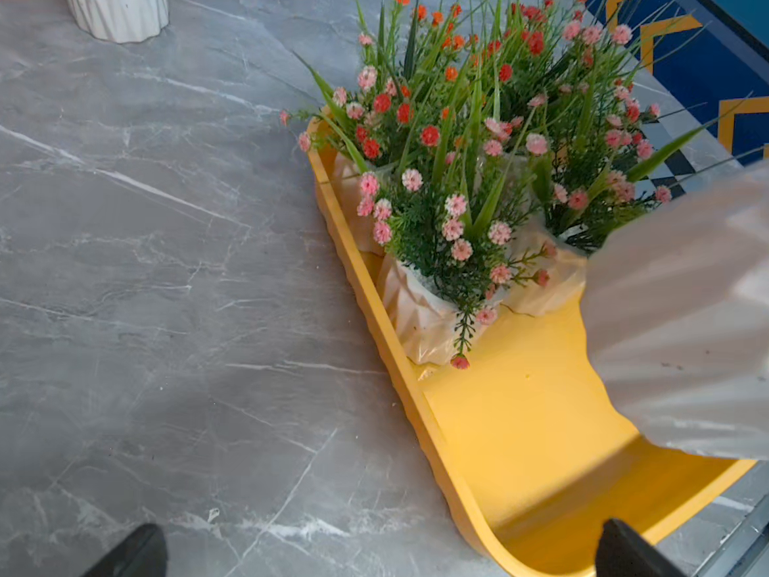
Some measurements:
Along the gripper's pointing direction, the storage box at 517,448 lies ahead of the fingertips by nineteen centimetres.
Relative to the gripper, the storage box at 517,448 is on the right.
